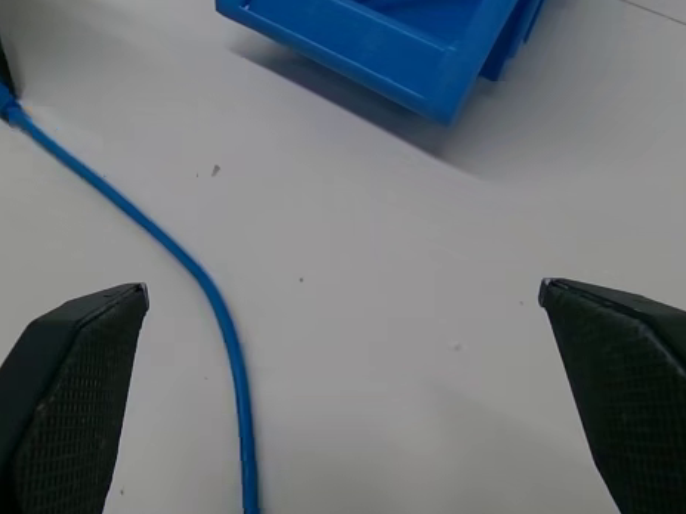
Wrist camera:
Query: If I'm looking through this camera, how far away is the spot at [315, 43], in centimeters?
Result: 24.1
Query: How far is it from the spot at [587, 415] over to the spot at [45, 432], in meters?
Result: 0.077
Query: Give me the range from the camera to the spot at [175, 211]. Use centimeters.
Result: 22.8
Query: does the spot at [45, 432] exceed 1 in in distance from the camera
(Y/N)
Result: Y.
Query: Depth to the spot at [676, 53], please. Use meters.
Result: 0.330
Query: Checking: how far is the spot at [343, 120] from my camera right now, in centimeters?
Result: 26.9
